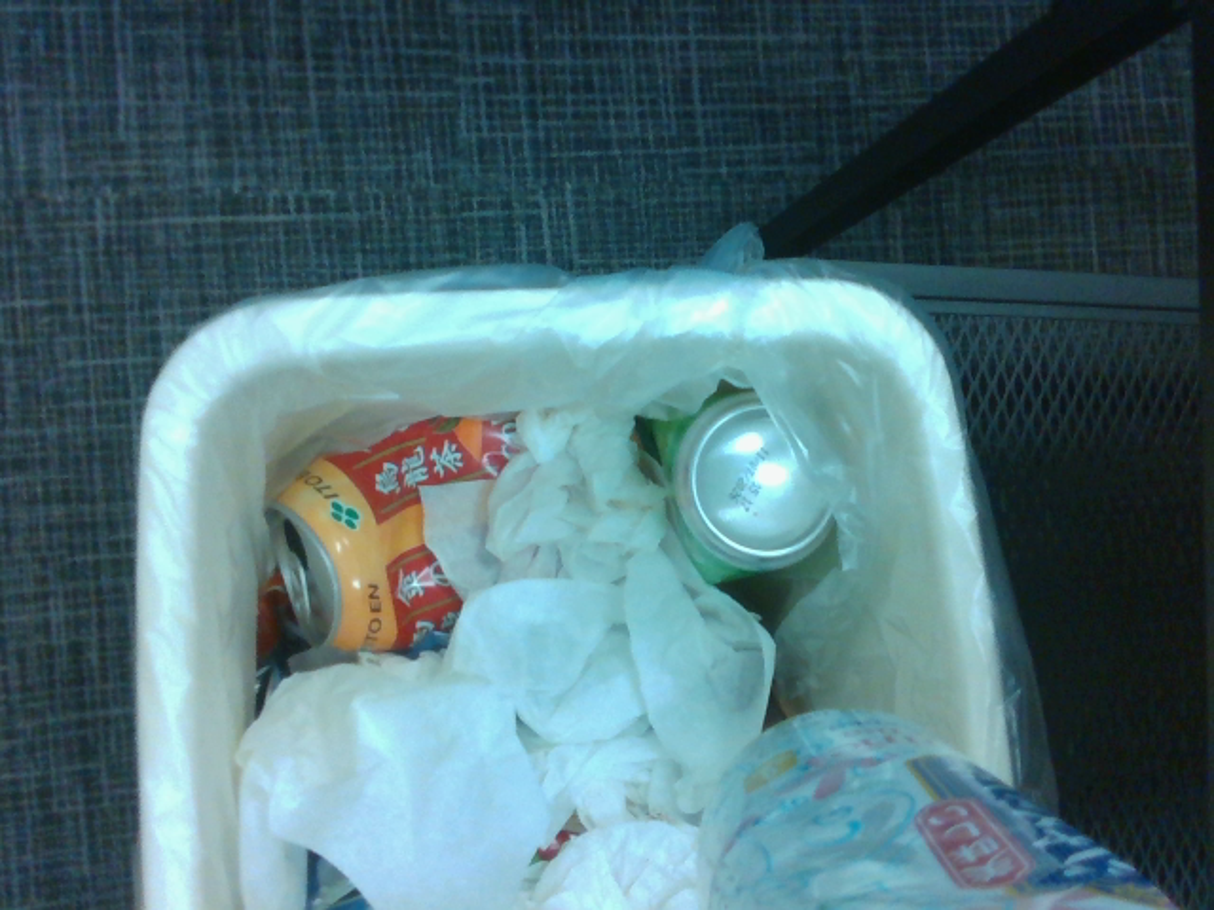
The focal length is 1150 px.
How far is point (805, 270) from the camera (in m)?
0.362
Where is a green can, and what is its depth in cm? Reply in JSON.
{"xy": [750, 497], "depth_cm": 39.6}
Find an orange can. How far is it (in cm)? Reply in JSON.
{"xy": [363, 541], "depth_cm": 42.6}
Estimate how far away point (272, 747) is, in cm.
36.3
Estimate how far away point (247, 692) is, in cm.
39.1
